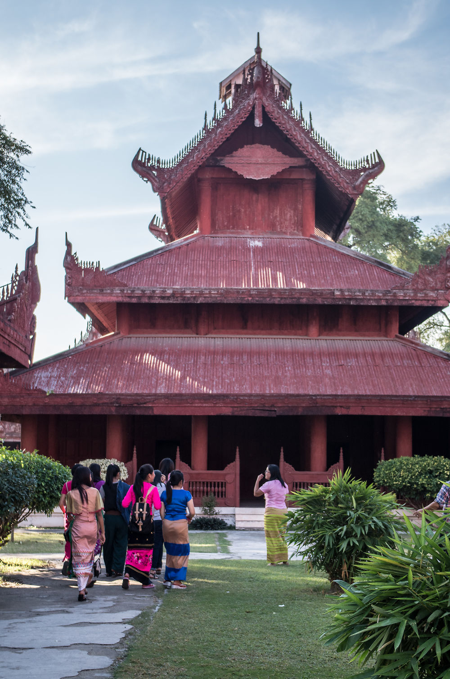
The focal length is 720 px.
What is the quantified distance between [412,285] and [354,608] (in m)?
18.2

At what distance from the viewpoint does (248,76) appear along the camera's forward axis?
25.6 metres

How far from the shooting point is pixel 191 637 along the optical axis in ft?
21.2

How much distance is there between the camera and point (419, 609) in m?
3.83

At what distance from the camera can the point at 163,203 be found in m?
24.2

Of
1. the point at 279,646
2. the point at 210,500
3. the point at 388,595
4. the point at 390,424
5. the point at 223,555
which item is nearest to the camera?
the point at 388,595

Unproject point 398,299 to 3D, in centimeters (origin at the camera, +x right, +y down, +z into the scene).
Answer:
(506, -118, 2114)

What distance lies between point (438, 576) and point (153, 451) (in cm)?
2005

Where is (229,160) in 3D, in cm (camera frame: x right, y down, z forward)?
(15, -584, 2367)

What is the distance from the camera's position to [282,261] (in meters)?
22.8

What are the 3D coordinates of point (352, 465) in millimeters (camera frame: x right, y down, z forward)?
(4185, 4162, 23844)

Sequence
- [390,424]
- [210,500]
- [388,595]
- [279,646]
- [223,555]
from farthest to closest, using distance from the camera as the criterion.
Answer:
[390,424]
[210,500]
[223,555]
[279,646]
[388,595]

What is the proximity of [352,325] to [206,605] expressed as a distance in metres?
15.2

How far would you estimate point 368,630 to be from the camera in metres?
3.87

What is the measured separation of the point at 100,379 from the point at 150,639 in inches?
557

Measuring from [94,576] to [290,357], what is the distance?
473 inches

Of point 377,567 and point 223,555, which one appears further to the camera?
point 223,555

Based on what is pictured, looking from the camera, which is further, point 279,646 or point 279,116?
point 279,116

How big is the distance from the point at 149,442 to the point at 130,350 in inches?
146

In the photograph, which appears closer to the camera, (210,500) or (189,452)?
(210,500)

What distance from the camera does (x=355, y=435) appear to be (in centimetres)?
2380

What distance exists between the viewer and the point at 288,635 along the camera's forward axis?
672 cm

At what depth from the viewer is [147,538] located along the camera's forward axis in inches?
361
